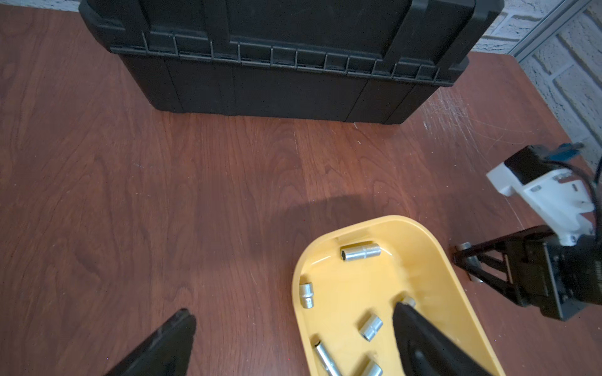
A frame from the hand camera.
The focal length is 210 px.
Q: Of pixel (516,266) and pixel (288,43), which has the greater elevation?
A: Pixel (288,43)
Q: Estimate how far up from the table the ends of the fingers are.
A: 15.2 centimetres
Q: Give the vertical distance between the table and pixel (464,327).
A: 5.2 centimetres
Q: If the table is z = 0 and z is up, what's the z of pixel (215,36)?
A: 11.9 centimetres
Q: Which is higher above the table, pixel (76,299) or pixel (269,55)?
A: Pixel (269,55)
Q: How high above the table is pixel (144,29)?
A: 11.8 centimetres
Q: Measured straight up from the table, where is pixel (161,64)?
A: 8.4 centimetres
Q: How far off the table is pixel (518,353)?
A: 0.0 centimetres
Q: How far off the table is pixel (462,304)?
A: 6.0 centimetres
